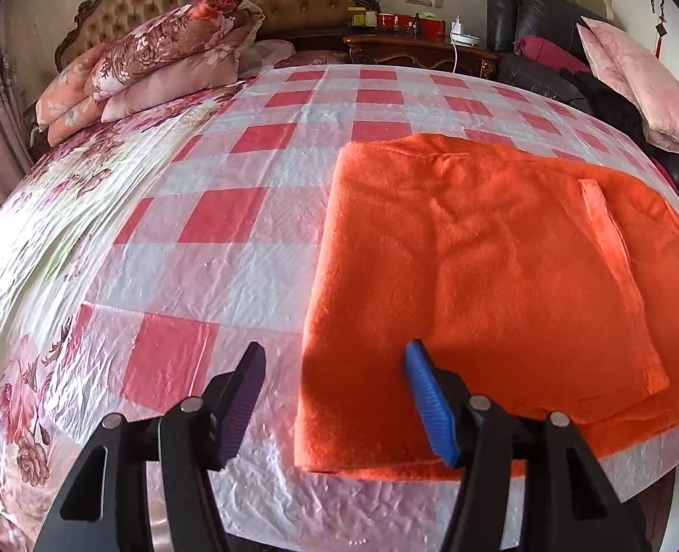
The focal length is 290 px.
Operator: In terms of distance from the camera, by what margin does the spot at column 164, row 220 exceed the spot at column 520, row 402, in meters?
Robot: 0.093
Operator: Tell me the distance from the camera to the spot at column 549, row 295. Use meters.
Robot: 0.131
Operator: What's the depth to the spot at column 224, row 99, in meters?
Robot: 0.683
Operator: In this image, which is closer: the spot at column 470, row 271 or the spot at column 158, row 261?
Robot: spot at column 470, row 271
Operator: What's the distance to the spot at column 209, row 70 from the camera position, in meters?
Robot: 0.719
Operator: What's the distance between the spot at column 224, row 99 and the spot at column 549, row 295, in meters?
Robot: 0.886
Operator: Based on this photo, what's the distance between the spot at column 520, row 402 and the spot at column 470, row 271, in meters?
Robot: 0.073
